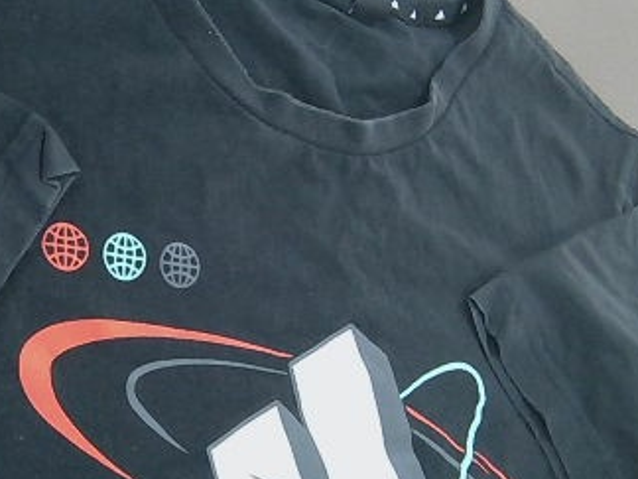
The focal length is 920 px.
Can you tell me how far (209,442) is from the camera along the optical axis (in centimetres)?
33.8

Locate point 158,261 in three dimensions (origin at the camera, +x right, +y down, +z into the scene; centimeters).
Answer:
(-6.0, 0.8, 34.0)

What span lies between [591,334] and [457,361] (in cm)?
7.9

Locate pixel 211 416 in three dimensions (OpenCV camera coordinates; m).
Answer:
(-0.040, 0.067, 0.340)

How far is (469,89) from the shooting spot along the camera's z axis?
0.47 meters

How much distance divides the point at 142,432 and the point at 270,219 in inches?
4.10

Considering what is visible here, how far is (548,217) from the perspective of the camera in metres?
0.49

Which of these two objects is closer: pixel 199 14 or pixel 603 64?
pixel 199 14

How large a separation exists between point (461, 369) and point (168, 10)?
205mm

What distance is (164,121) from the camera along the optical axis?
13.91 inches

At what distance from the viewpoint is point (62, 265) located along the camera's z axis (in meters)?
0.32

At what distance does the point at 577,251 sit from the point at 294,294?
0.18m

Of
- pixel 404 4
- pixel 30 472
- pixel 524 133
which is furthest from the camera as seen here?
pixel 524 133

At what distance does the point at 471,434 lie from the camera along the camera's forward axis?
1.383 ft

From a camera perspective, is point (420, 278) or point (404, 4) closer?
point (420, 278)

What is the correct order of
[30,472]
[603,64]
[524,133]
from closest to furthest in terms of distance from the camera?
[30,472]
[524,133]
[603,64]

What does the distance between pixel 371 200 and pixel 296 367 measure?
0.286ft

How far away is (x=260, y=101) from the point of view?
38.1 cm

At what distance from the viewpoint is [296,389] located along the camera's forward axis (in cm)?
36.7

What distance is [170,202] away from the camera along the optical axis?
0.35m

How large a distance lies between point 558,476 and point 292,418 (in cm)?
15.7

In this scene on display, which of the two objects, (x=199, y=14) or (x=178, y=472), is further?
(x=199, y=14)

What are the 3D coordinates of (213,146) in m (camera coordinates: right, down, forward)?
(-0.042, -0.037, 0.365)
